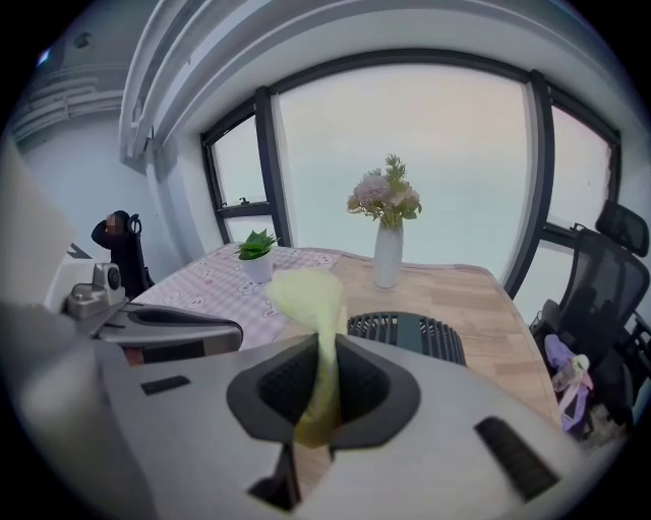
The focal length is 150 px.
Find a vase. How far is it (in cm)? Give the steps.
Location: (388, 260)
Edges: (374, 254), (400, 256)
Size in the image = √((400 - 374)² + (256 - 254)²) = 26 px
True size ≈ 6.8 cm
Depth = focal length × true size / size in the image = 150 × 6.8 / 26 = 39.2 cm
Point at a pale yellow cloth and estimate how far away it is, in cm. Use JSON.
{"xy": [308, 295], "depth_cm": 11.8}
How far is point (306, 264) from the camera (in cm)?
58.6
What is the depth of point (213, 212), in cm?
143.6
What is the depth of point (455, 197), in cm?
65.2
